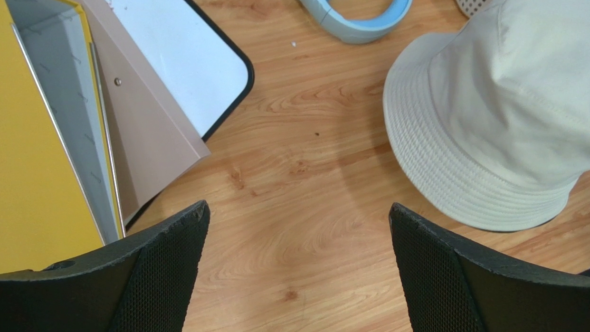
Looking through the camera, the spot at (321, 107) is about 47 cm away.
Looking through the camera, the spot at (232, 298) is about 39 cm away.
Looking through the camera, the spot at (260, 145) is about 44 cm away.
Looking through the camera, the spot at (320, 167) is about 45 cm away.
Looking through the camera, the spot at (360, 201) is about 44 cm away.
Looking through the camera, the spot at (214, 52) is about 30 cm away.
